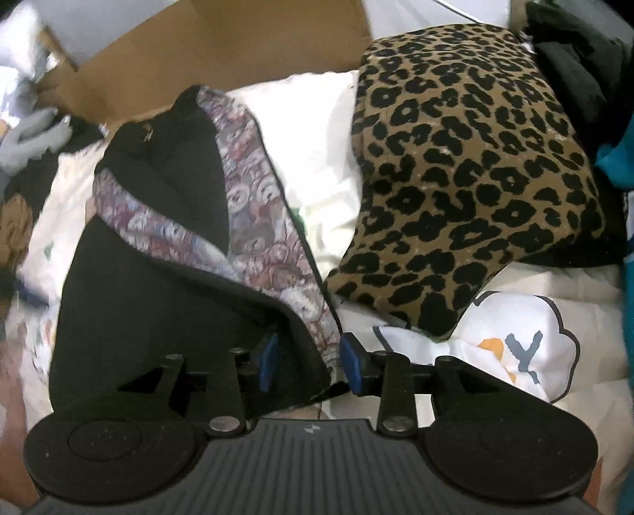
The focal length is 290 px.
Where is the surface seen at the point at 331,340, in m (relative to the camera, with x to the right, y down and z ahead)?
(0.012, 0.042, 0.176)

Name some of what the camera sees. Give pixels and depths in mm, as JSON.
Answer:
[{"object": "black garment", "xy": [159, 301], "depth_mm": 239}, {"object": "leopard-print cloth", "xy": [476, 166], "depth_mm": 157}]

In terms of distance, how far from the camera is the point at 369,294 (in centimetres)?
17.1

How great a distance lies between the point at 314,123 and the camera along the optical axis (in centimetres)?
29.9

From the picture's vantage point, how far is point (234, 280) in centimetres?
22.2

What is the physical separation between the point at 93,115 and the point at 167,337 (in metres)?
0.952

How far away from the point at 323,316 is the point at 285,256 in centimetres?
6.0

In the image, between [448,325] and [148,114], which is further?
[148,114]

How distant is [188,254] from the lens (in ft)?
0.805

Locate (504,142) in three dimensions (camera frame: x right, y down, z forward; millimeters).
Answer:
(128, -85, 151)

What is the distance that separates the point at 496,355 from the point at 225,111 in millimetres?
387

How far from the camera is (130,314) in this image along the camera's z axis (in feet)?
0.803

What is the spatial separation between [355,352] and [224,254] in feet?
0.563

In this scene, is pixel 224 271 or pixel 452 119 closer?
pixel 452 119

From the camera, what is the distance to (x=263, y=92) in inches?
14.85

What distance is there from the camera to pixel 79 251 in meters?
0.299

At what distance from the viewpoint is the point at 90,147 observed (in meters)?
0.567

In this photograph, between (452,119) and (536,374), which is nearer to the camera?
(536,374)
